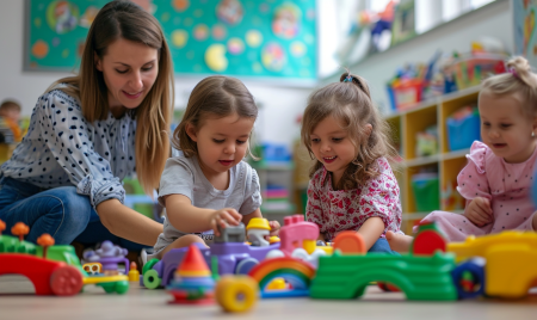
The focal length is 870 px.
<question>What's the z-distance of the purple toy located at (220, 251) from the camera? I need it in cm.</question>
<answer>198.3</answer>
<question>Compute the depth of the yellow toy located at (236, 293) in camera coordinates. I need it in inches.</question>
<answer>63.1</answer>
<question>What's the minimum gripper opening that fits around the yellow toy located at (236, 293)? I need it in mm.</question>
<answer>79</answer>
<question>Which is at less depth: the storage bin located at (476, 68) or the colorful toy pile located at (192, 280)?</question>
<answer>colorful toy pile</answer>
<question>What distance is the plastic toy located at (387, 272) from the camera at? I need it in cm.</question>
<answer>173.4</answer>
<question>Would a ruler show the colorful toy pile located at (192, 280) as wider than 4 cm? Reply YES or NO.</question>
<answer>YES.</answer>
